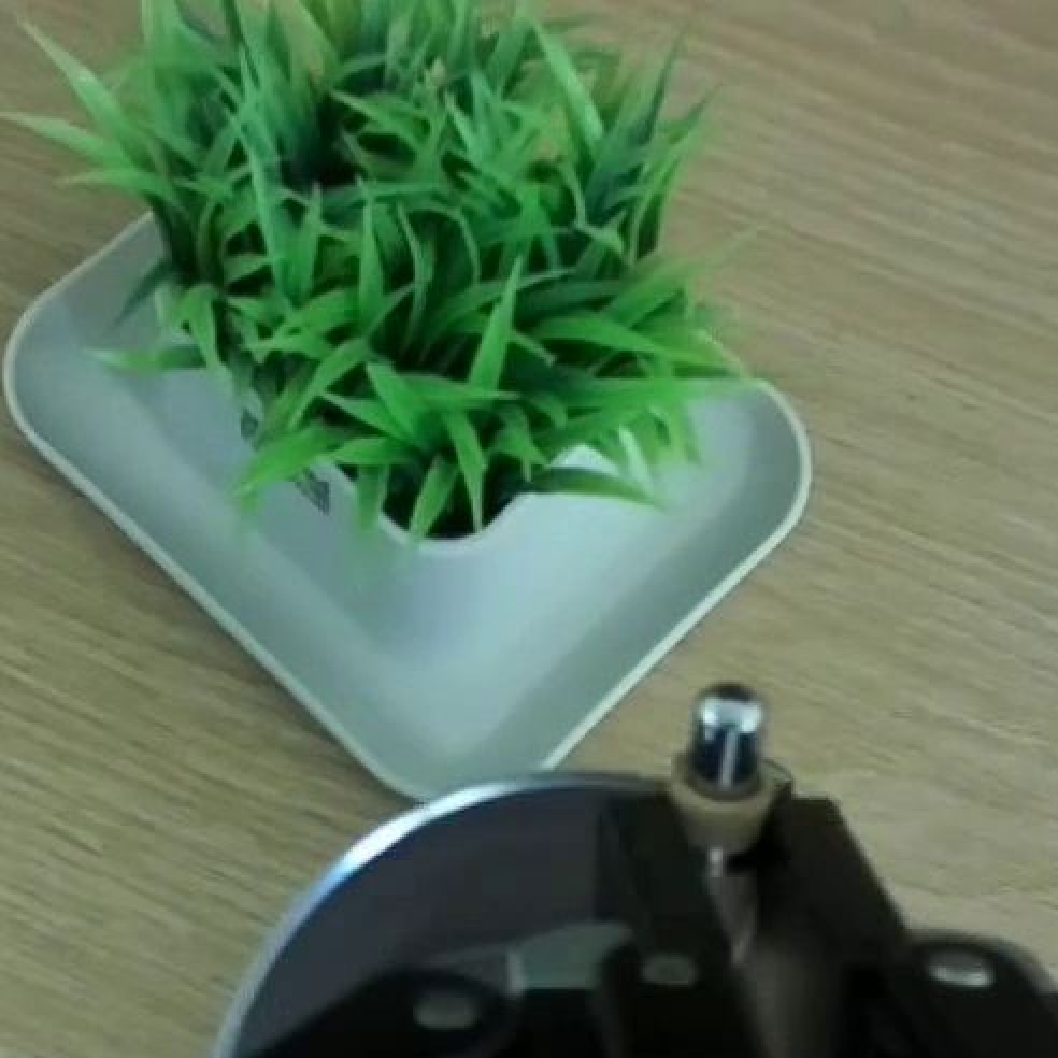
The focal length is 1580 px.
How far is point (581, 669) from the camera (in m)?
0.295
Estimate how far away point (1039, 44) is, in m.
0.347
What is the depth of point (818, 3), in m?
0.347
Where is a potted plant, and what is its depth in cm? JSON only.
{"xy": [413, 315], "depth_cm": 23.1}
